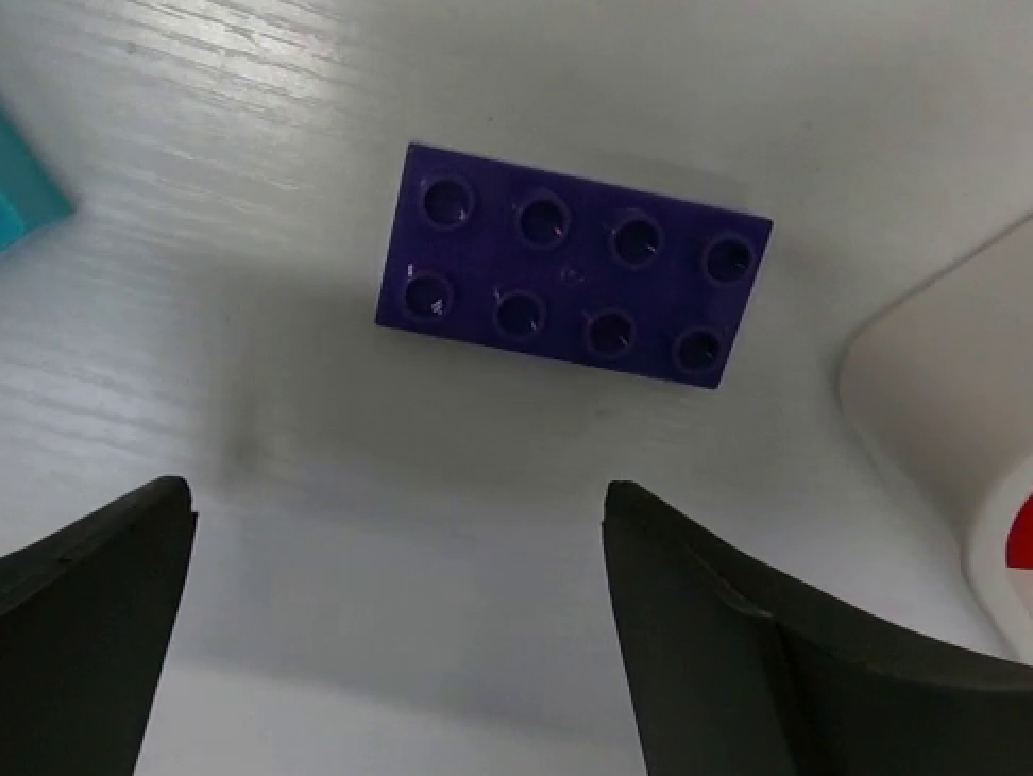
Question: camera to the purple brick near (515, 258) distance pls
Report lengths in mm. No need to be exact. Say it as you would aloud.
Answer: One hundred forty-four millimetres.

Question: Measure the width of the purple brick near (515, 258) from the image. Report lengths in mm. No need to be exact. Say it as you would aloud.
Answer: Thirty millimetres.

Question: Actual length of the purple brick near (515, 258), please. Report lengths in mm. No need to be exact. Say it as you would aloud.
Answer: Sixty-three millimetres.

